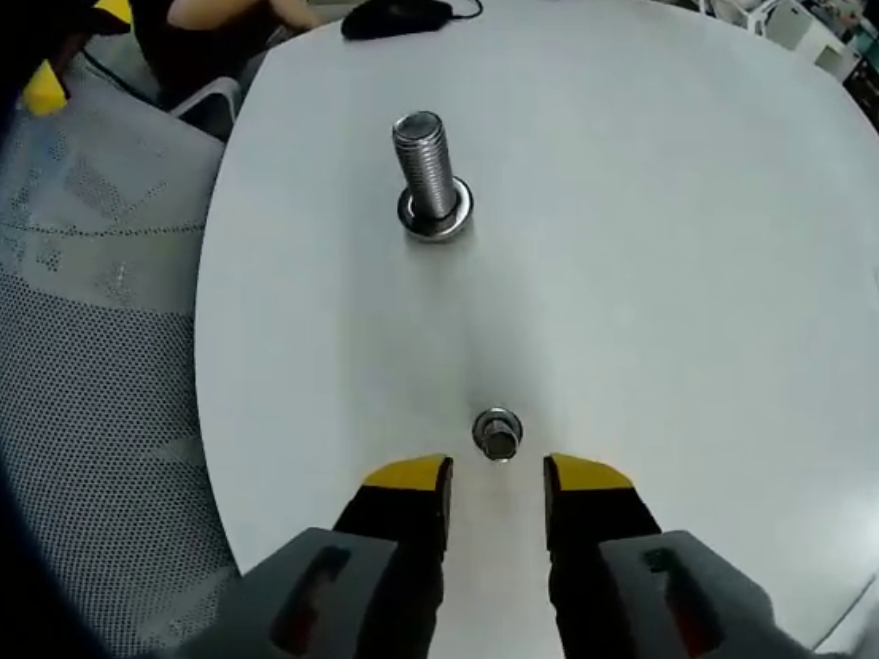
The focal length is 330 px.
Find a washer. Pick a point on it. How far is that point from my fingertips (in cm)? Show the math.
Where the fingertips would meet: pixel (505, 445), depth ≈ 12.8 cm
Washer: pixel (498, 434), depth ≈ 12.7 cm
Forward = object depth − fingertip depth = 12.7 − 12.8 = -0.1 cm
Right of the fingertips ≈ -0.3 cm
Down from the fingertips ≈ -0.5 cm
Distance = √(forward² + right² + down²) = √((-0.1)² + (-0.3)² + (-0.5)²) = 0.6 cm
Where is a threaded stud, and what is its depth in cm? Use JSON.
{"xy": [428, 173], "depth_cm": 13.0}
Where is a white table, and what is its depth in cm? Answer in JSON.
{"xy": [716, 218], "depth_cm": 17.2}
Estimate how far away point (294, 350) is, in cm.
15.5
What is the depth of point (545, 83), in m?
0.205
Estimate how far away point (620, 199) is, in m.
0.175
